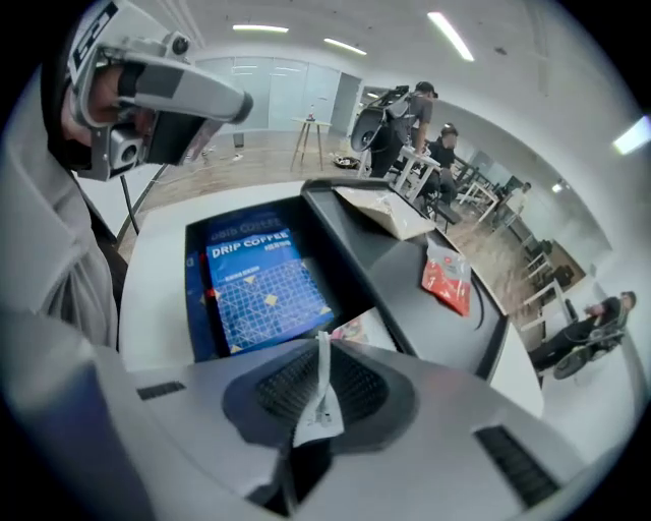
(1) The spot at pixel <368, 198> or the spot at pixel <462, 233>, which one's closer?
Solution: That would be the spot at pixel <368, 198>.
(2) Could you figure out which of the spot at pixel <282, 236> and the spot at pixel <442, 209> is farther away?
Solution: The spot at pixel <442, 209> is farther.
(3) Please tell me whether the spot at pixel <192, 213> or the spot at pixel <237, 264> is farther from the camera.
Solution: The spot at pixel <192, 213> is further.
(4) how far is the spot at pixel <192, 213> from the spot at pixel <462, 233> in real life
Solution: About 3143 millimeters, straight-line.
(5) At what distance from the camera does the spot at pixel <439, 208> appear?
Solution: It's 1385 millimeters away.
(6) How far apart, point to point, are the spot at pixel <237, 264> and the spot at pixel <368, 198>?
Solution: Around 151 millimeters.
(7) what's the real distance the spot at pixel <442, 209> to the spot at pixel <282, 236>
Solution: 1882 millimeters or so.
